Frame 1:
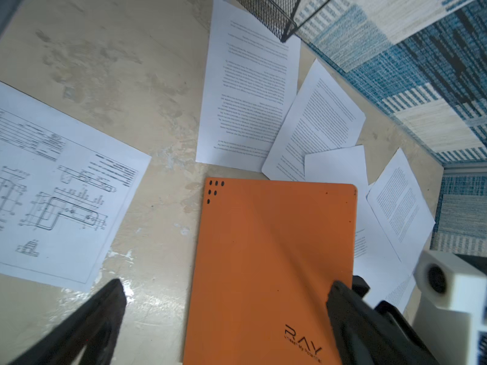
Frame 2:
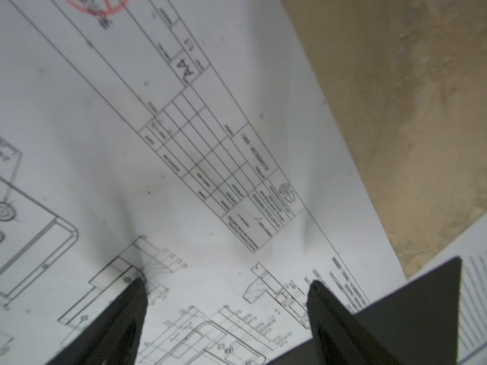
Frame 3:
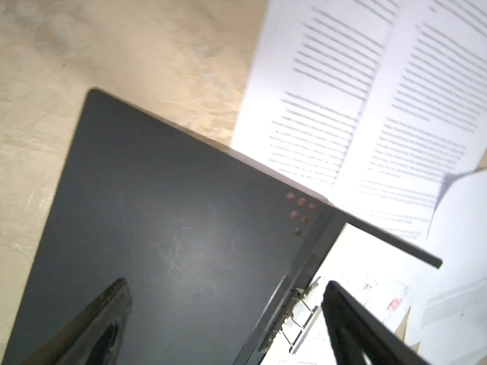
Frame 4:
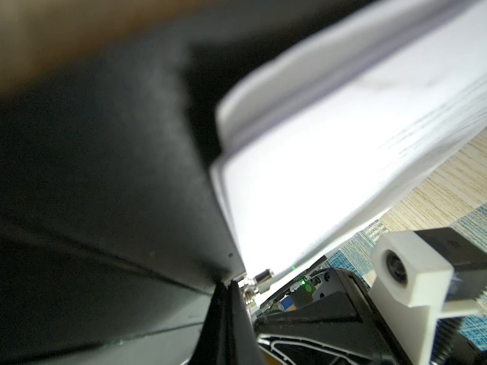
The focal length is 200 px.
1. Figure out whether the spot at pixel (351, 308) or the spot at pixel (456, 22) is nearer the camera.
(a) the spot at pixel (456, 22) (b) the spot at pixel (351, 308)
a
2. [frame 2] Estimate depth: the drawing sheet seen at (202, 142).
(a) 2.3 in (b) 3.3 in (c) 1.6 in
b
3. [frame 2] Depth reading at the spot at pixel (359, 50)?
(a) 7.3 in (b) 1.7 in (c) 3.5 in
c
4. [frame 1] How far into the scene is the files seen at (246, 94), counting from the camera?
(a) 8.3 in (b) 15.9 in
b
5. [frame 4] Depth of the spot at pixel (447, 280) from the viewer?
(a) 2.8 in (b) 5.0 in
b
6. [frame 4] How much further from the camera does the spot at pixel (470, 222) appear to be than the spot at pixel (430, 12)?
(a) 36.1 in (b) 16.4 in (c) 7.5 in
b
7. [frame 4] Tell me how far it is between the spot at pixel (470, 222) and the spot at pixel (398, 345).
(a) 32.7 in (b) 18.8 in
b
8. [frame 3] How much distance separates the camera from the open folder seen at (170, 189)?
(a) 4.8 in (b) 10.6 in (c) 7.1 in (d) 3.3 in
c
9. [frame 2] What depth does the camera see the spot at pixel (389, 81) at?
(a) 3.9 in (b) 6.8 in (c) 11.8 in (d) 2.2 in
a
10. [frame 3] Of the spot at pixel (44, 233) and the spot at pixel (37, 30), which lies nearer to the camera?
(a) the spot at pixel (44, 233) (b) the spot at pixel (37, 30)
b
